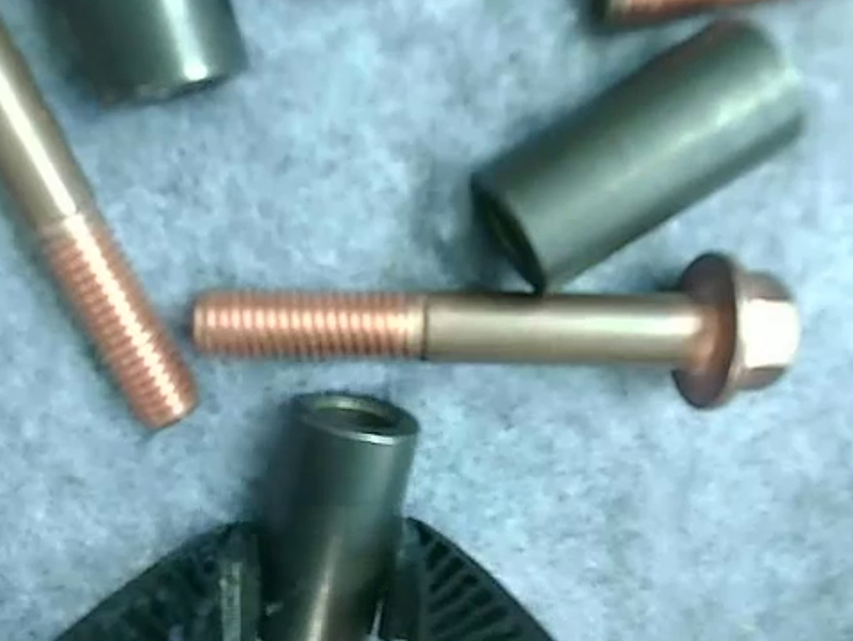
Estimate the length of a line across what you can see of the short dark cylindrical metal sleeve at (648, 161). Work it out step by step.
True size: about 1.6 cm
Opposite edges: (604, 92), (679, 210)
Size in pixels = sqrt((679 - 604)^2 + (210 - 92)^2) = 140 px
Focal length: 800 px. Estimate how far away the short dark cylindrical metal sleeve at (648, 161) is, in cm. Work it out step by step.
Distance from the camera = focal length * true size / size in pixels = 800 * 1.6 / 140 = 9.1 cm
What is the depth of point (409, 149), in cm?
10.3
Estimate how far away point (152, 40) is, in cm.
8.4
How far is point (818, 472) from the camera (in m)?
0.120
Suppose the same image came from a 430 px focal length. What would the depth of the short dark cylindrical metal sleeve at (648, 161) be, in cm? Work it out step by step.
Distance from the camera = focal length * true size / size in pixels = 430 * 1.6 / 140 = 4.9 cm
